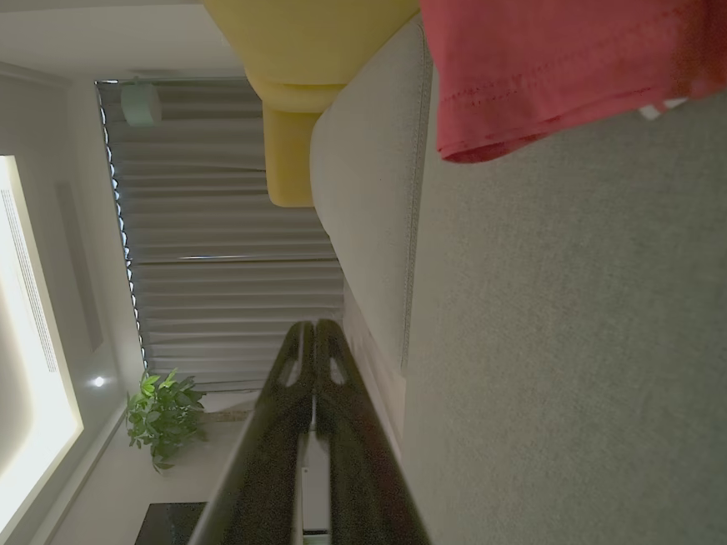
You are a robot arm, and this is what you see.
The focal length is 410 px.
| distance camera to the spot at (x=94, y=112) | 315.8 centimeters |
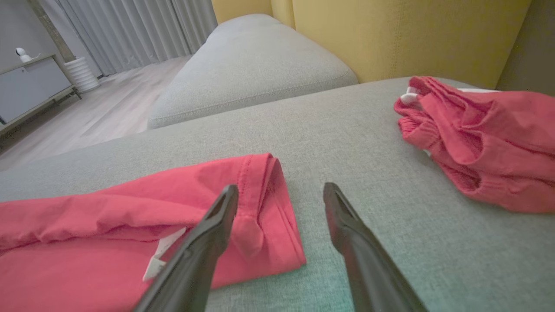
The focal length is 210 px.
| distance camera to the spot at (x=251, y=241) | 12.8 centimeters |
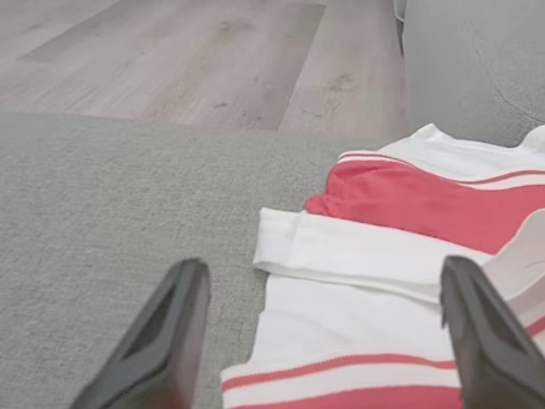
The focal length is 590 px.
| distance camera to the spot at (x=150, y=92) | 139.3 centimeters |
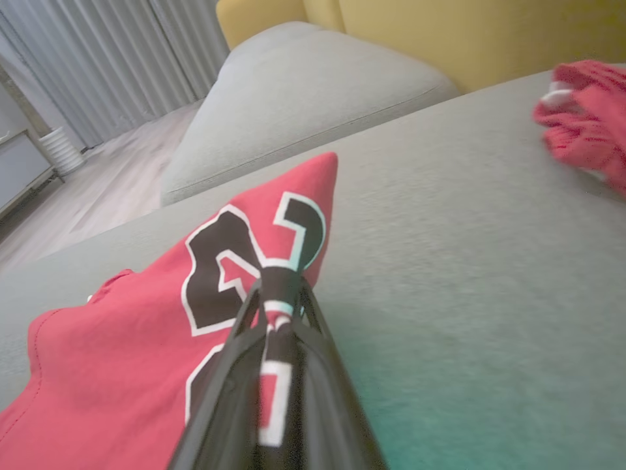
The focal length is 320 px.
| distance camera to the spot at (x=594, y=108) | 18.6 centimeters |
